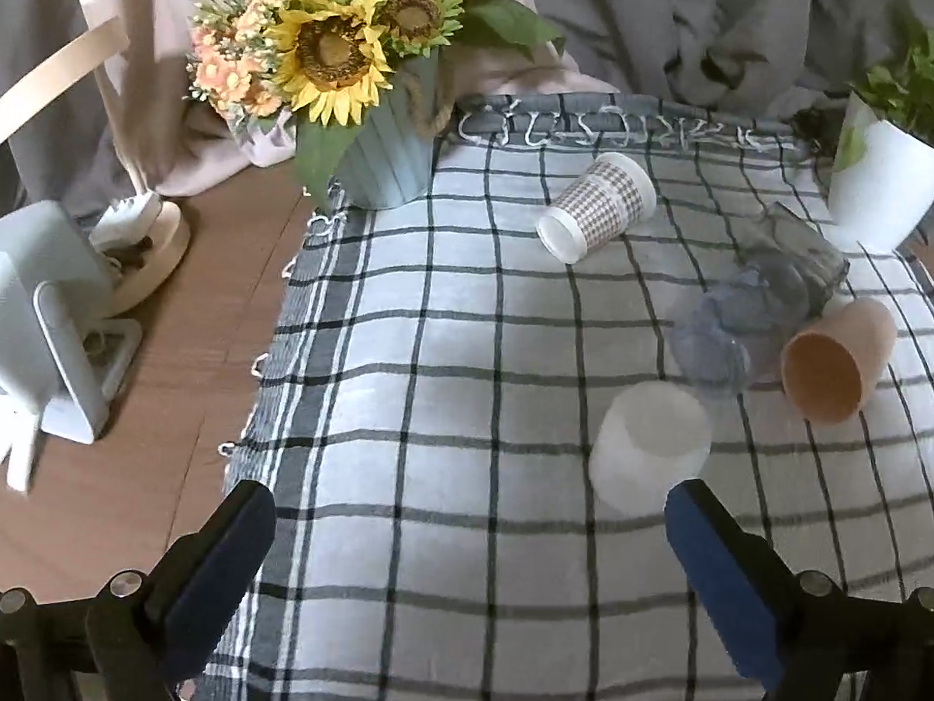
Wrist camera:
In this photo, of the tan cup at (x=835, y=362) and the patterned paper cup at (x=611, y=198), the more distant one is the patterned paper cup.
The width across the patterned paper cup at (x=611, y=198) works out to 59 mm.
